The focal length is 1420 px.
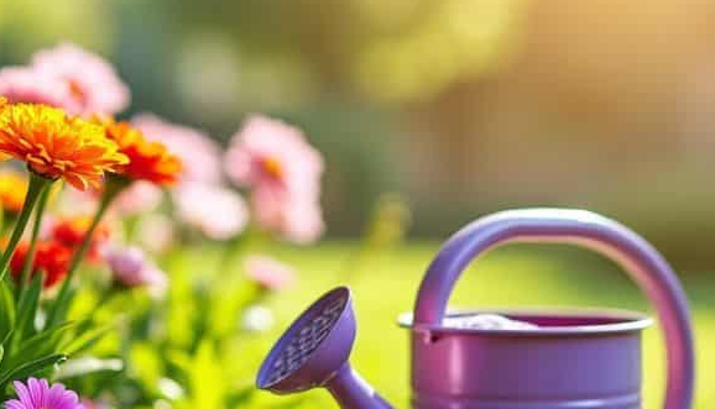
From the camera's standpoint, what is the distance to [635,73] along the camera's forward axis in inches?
992

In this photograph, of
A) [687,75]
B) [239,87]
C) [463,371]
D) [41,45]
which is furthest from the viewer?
[239,87]

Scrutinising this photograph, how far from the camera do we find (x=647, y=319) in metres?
2.85

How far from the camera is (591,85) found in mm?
25467

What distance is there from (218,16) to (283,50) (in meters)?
1.26

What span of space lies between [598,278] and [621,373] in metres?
9.78

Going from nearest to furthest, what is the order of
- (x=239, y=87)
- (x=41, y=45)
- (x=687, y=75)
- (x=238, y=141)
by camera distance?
(x=238, y=141), (x=41, y=45), (x=687, y=75), (x=239, y=87)

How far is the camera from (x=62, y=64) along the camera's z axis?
3108 millimetres

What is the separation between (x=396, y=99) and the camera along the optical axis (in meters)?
25.7

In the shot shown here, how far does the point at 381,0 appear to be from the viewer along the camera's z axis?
20.9 m

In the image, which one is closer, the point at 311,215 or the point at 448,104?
the point at 311,215

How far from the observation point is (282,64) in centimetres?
2389

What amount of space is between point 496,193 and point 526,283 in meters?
12.7

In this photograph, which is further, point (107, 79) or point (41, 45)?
point (41, 45)

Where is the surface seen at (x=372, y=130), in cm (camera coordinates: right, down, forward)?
(20, -99, 1909)

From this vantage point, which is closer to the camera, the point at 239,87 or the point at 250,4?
the point at 250,4

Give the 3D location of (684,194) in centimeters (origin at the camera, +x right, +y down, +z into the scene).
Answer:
(314, -9, 1403)

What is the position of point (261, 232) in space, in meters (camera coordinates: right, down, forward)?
(-0.27, 0.08, 3.94)

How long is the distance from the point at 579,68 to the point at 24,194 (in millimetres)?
23118

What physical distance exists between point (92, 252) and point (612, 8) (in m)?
22.6

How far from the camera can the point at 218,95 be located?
35.0 metres

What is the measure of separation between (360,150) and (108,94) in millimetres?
15524

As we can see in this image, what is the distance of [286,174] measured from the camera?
3570mm
